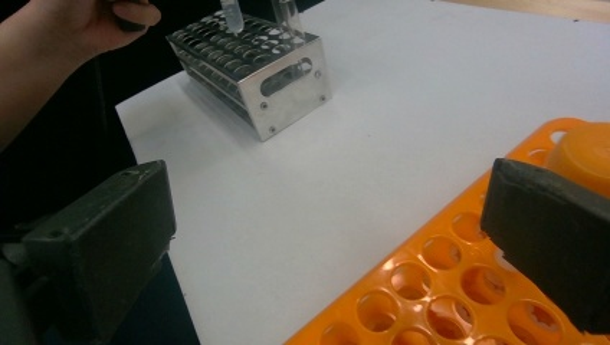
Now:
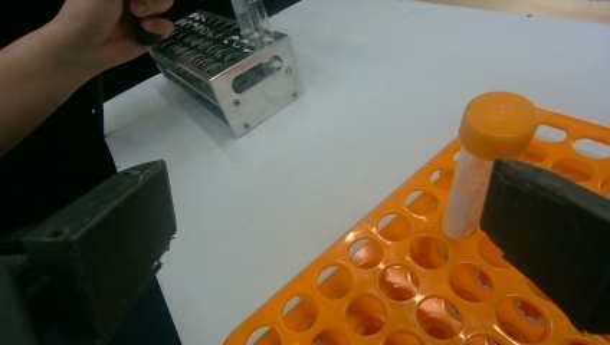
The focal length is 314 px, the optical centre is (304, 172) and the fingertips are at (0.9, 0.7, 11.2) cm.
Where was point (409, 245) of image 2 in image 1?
[459, 275]
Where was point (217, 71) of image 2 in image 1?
[246, 73]
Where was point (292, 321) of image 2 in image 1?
out of view
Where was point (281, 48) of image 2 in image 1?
[311, 50]
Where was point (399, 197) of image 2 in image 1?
[445, 220]
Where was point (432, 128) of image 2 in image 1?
[472, 140]
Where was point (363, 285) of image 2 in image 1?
[409, 317]
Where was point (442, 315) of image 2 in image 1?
out of view
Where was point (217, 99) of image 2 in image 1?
[245, 102]
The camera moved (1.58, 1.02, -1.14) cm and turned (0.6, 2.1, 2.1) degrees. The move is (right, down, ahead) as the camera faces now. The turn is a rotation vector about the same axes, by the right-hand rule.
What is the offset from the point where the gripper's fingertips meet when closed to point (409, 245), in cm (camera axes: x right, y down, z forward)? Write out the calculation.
In image 1: (459, 275)
Lens distortion: small
Corrected for the turn = (459, 275) rotated by (-0.6, -2.1, -2.1) degrees = (449, 271)
Disparity in x = 449 − 409 = 40 px
Pixels from centre = 449 − 304 = 145 px
Depth = (focal length × move right − pixels from centre × move ahead) ÷ disparity = (314 × 1.58 − 145 × (-1.14)) ÷ 40 = (496.12 − (-165.3)) ÷ 40 = 661.42 ÷ 40 = 16.5 cm
Right of the camera = (x − centre x) × depth ÷ focal length = (409 − 304) × 16.5 ÷ 314 = 5.5 cm
Down from the camera = (y − centre y) × depth ÷ focal length = (245 − 172) × 16.5 ÷ 314 = 3.8 cm
From the fingertips = (right, down, depth) − fingertips = (5.5, 3.8, 16.5) − (0.9, 0.7, 11.2) = (4.6, 3.1, 5.3) cm
Would the fingertips close on that exact spot? no
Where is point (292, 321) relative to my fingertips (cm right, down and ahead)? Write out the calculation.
In image 1: out of view, so can't triangulate
Estimated depth ≈ 16.0 cm
Right of the camera = (x − centre x) × depth ÷ focal length = (292 − 304) × 16.0 ÷ 314 = -0.6 cm
Down from the camera = (y − centre y) × depth ÷ focal length = (321 − 172) × 16.0 ÷ 314 = 7.6 cm
From the fingertips = (right, down, depth) − fingertips = (-0.6, 7.6, 16.0) − (0.9, 0.7, 11.2) = (-1.5, 6.9, 4.8) cm
Would the fingertips close on that exact spot? no
